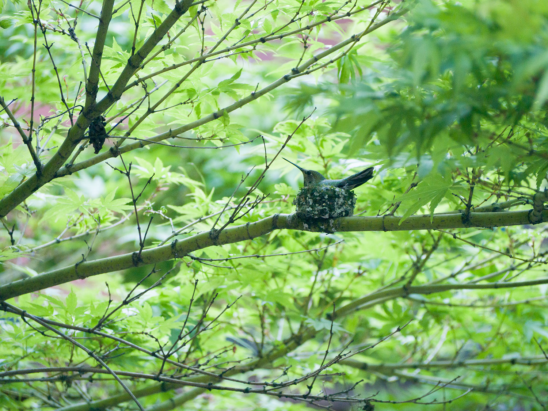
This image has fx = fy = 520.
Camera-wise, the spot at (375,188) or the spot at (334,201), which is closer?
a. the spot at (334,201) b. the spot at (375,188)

a

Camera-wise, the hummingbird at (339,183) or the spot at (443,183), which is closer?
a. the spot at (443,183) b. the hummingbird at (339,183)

a

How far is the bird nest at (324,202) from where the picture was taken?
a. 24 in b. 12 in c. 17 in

c

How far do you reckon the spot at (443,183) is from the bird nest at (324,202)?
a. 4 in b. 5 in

a

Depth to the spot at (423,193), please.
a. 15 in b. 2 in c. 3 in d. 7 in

a

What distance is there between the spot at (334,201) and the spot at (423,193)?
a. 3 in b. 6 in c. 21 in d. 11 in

a

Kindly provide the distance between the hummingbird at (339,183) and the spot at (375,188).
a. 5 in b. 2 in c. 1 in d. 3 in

d

